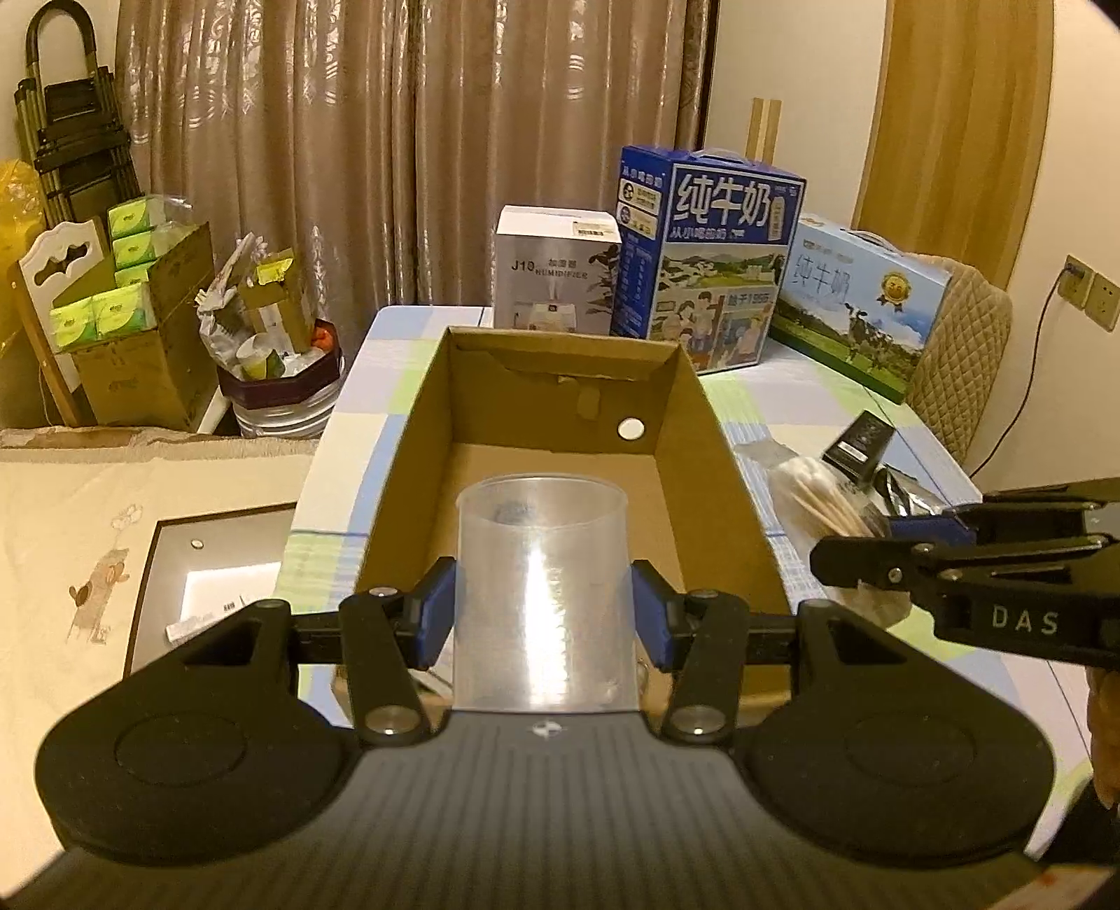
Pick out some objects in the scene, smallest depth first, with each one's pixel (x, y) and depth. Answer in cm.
1. open cardboard box: [636, 416]; 49.7 cm
2. blue milk carton box: [707, 238]; 53.7 cm
3. white product box: [556, 268]; 54.0 cm
4. light blue milk box: [866, 309]; 64.6 cm
5. green tissue pack: [120, 312]; 73.8 cm
6. beige quilted chair: [952, 383]; 84.5 cm
7. brown cardboard box: [164, 376]; 87.0 cm
8. green tissue pack: [130, 218]; 89.5 cm
9. green tissue pack: [147, 247]; 94.4 cm
10. green tissue pack: [125, 277]; 95.3 cm
11. brown cardboard box: [280, 304]; 96.9 cm

